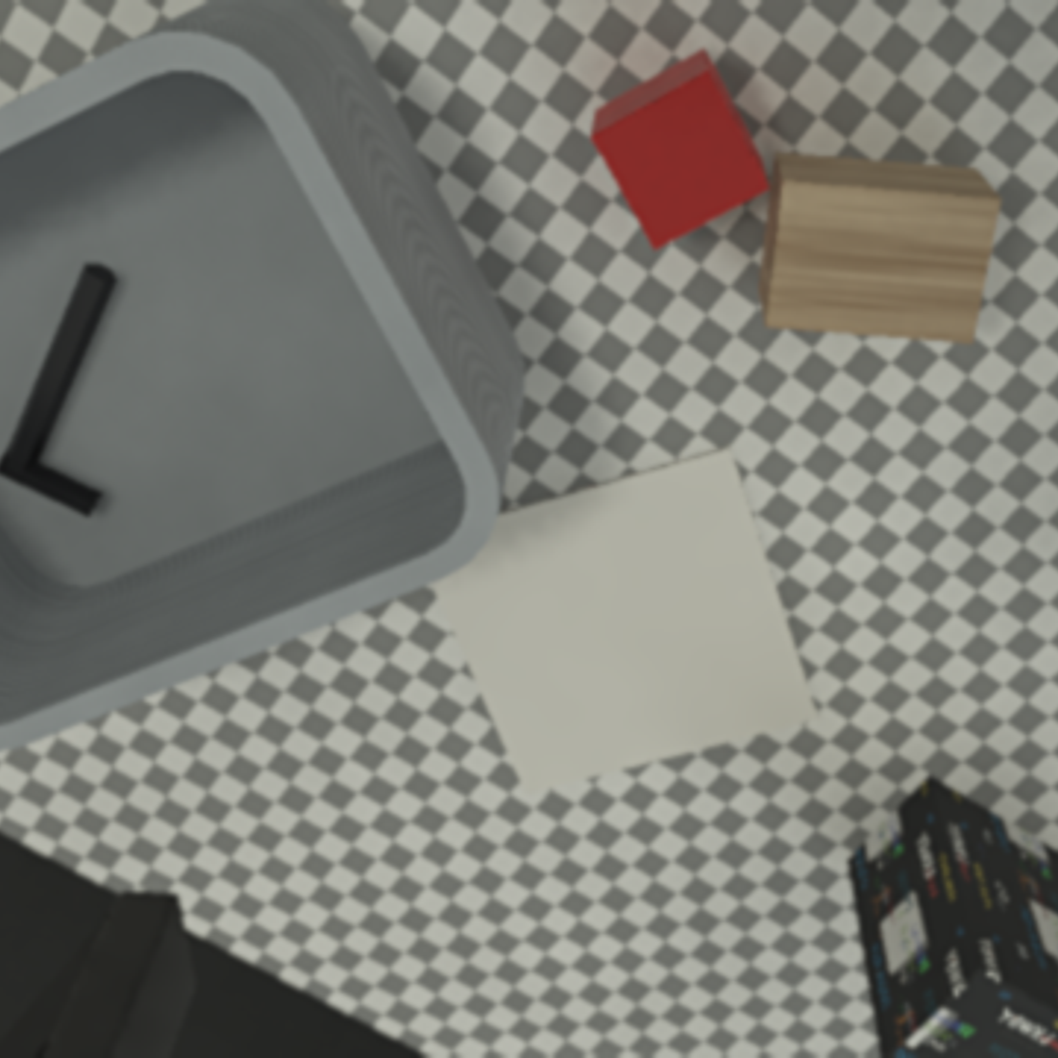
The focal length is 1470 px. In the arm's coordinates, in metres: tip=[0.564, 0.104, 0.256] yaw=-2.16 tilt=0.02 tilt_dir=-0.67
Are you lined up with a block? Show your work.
Block: at (680, 151)
Spot straight below the gripper: (677, 171)
Gap right in the image ≈ 0.000 m
Gap up in the image ≈ 0.005 m
Image right, in the arm's axes = (cos(yaw), sin(yaw)) = (cos(-2.16), sin(-2.16)) = (-0.556, -0.831)
Image up, in the arm's axes = (-sin(yaw), cos(yaw)) = (0.831, -0.556)
Move = gap right × image right + gap up × image up = 0.000 × (-0.556, -0.831) + 0.005 × (0.831, -0.556) = (0.004, -0.003) m
Target = tip + move = (0.564, 0.104) + (0.004, -0.003) = (0.568, 0.101) m
Length of the move = √(0.004² + (-0.003)²) = 0.005 m
Lined up (within 0.02 m)? 0.005 < 0.02, so yes
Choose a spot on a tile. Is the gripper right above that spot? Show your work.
Tile: at (627, 624)
Spot straight below the gripper: (677, 171)
Gap right in the image ≈ -0.013 m
Gap up in the image ≈ -0.150 m
Image right, in the arm's axes = (cos(yaw), sin(yaw)) = (cos(-2.16), sin(-2.16)) = (-0.556, -0.831)
Image up, in the arm's axes = (-sin(yaw), cos(yaw)) = (0.831, -0.556)
Move = gap right × image right + gap up × image up = -0.013 × (-0.556, -0.831) + (-0.150) × (0.831, -0.556) = (-0.117, 0.094) m
Target = tip + move = (0.564, 0.104) + (-0.117, 0.094) = (0.447, 0.198) m
Length of the move = √((-0.117)² + 0.094²) = 0.150 m
Lined up (within 0.02 m)? 0.150 ≥ 0.02, so no
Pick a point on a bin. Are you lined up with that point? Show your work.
Bin: at (168, 404)
Spot straight below the gripper: (677, 171)
Gap right in the image ≈ -0.147 m
Gap up in the image ≈ -0.077 m
Image right, in the arm's axes = (cos(yaw), sin(yaw)) = (cos(-2.16), sin(-2.16)) = (-0.556, -0.831)
Image up, in the arm's axes = (-sin(yaw), cos(yaw)) = (0.831, -0.556)
Move = gap right × image right + gap up × image up = -0.147 × (-0.556, -0.831) + (-0.077) × (0.831, -0.556) = (0.018, 0.165) m
Target = tip + move = (0.564, 0.104) + (0.018, 0.165) = (0.582, 0.269) m
Length of the move = √(0.018² + 0.165²) = 0.166 m
Lined up (within 0.02 m)? 0.166 ≥ 0.02, so no
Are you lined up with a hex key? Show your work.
Hex key: at (57, 392)
Spot straight below the gripper: (677, 171)
Gap right in the image ≈ -0.175 m
Gap up in the image ≈ -0.070 m
Image right, in the arm's axes = (cos(yaw), sin(yaw)) = (cos(-2.16), sin(-2.16)) = (-0.556, -0.831)
Image up, in the arm's axes = (-sin(yaw), cos(yaw)) = (0.831, -0.556)
Move = gap right × image right + gap up × image up = -0.175 × (-0.556, -0.831) + (-0.070) × (0.831, -0.556) = (0.039, 0.184) m
Target = tip + move = (0.564, 0.104) + (0.039, 0.184) = (0.603, 0.288) m
Length of the move = √(0.039² + 0.184²) = 0.188 m
Lined up (within 0.02 m)? 0.188 ≥ 0.02, so no
